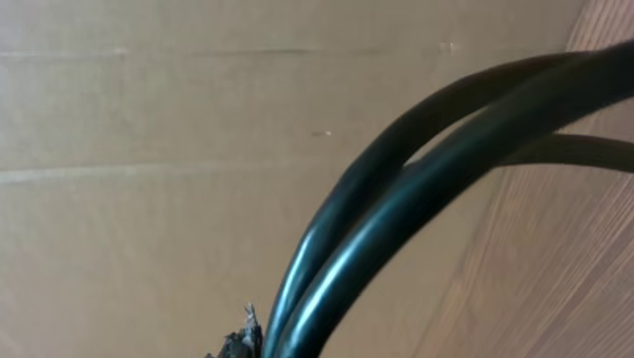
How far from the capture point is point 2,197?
1.700ft

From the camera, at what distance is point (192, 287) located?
2.294ft

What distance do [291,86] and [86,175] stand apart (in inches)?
9.13

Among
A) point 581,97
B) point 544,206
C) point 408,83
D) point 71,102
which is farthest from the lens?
point 544,206

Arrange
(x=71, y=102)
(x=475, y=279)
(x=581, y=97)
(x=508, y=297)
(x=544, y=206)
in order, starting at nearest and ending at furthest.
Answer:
1. (x=581, y=97)
2. (x=71, y=102)
3. (x=544, y=206)
4. (x=508, y=297)
5. (x=475, y=279)

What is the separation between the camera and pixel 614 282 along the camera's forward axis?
1.534ft

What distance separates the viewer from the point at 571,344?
1.743 ft

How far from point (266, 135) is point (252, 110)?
0.037 m

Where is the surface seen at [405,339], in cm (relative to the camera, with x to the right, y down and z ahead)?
(15.4, 28.1, 91.4)

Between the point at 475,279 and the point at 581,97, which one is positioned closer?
the point at 581,97

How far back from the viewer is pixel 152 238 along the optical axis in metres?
0.609

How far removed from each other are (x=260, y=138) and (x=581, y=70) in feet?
1.525

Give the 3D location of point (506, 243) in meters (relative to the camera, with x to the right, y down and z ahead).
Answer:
(0.226, 0.077, 0.631)

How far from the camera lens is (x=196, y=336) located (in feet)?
2.623

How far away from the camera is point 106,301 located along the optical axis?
0.689m

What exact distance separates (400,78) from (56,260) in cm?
45.8

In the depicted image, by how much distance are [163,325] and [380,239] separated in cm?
75.9

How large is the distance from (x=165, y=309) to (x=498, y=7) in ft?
1.890

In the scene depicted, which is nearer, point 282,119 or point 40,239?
point 282,119

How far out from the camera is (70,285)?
65.1 centimetres

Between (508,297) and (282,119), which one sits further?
(508,297)

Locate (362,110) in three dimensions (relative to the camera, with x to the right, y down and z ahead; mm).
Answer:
(45, -70, 523)

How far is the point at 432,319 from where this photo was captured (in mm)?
870
